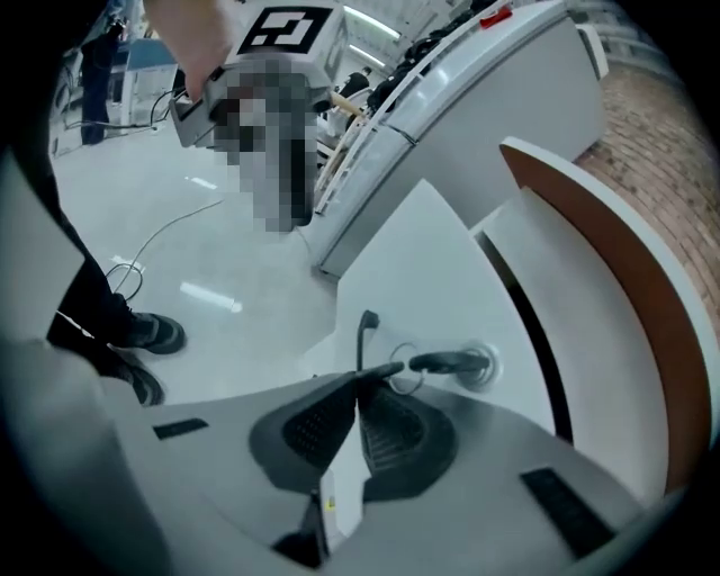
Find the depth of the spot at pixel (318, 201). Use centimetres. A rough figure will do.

114 cm.

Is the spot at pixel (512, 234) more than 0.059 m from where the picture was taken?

Yes.

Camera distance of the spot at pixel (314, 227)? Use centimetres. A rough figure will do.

102 cm.

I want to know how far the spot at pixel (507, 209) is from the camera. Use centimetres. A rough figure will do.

15 cm.

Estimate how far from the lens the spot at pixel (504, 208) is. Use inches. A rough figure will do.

6 in.

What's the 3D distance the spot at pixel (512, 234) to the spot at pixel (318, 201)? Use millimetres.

1255 mm.

